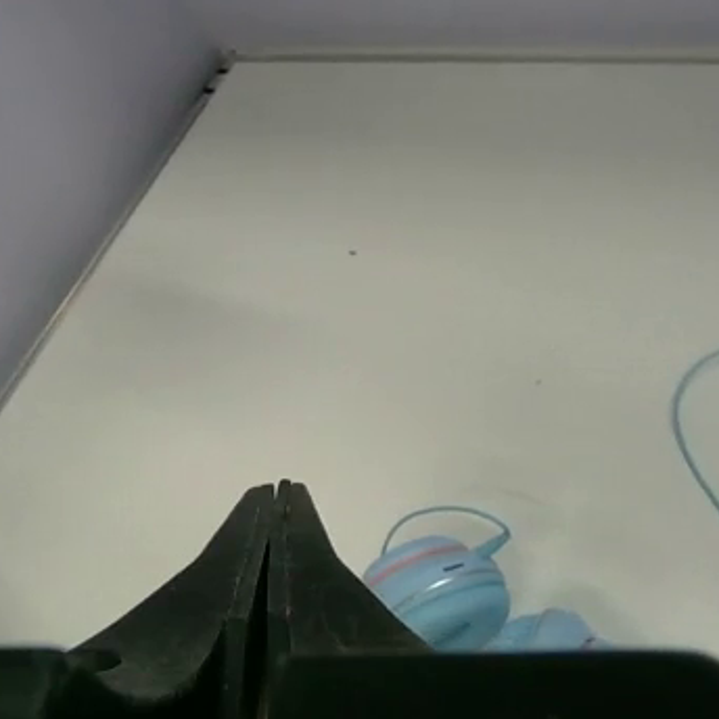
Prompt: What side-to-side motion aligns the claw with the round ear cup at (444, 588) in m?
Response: 0.074 right

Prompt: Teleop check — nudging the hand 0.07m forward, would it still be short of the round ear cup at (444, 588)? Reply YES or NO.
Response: YES

